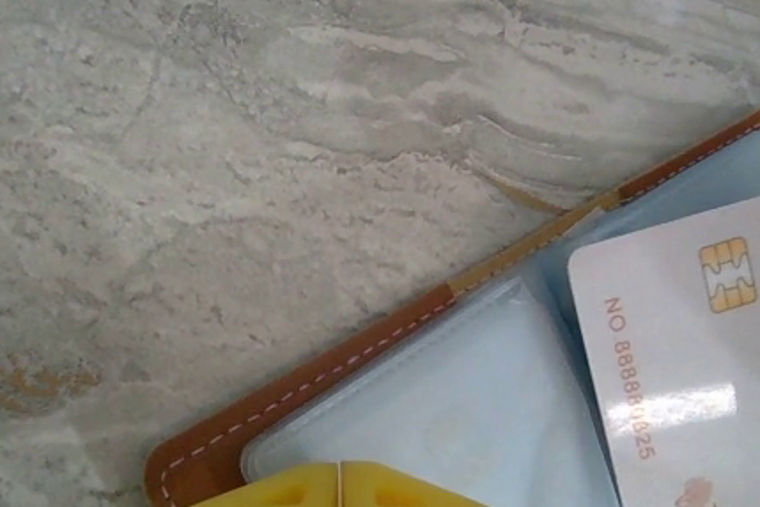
### What direction should the gripper shift laterally to get farther from the brown leather wallet at (197, 467)?
right

### Compared to the brown leather wallet at (197, 467), is the white credit card at (736, 339) down or up on screen?
up

### Given that the brown leather wallet at (197, 467) won't move, must the white credit card at (736, 339) go left or right to reach it?
left

### If the gripper moves 1.3 cm forward, will its fingertips overshoot the white credit card at (736, 339)? (yes/no)
no

